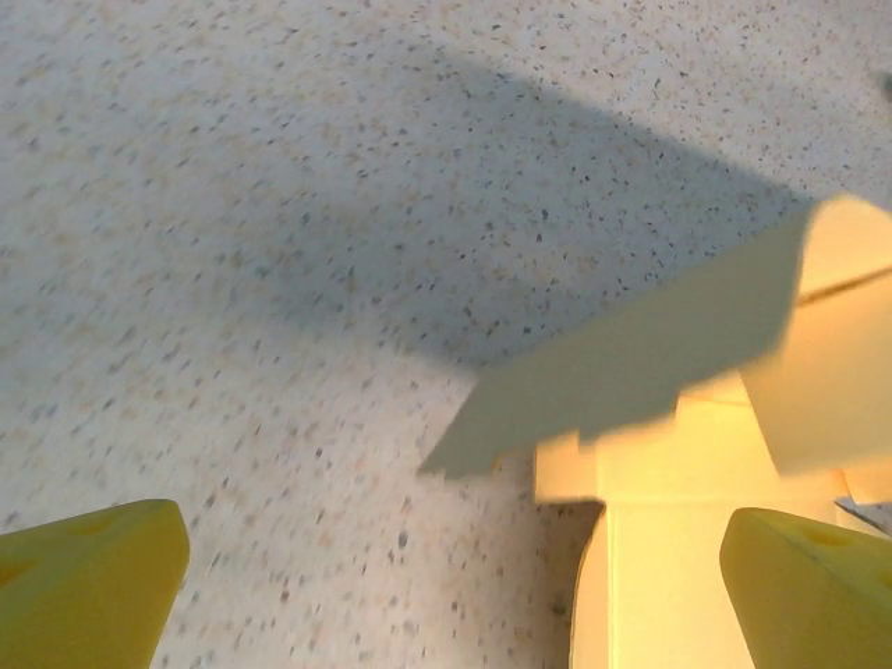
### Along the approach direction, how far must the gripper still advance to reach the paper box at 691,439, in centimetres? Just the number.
9.5

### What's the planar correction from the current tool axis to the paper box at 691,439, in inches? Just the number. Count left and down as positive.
-3.5, 2.1

